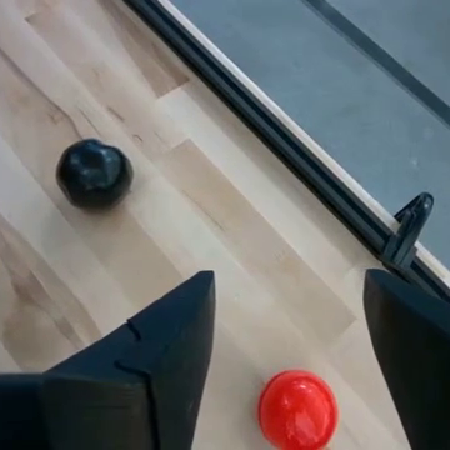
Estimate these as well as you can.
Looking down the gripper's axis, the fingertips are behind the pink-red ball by 4 in.
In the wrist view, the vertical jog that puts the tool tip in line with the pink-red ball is 6 in down.
